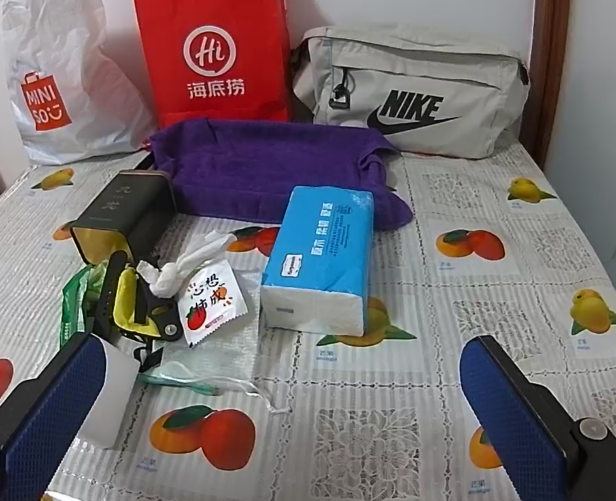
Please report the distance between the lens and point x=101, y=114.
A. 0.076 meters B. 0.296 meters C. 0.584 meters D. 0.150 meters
C. 0.584 meters
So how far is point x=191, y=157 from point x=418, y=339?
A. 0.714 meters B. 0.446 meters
B. 0.446 meters
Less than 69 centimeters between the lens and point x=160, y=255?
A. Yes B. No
A. Yes
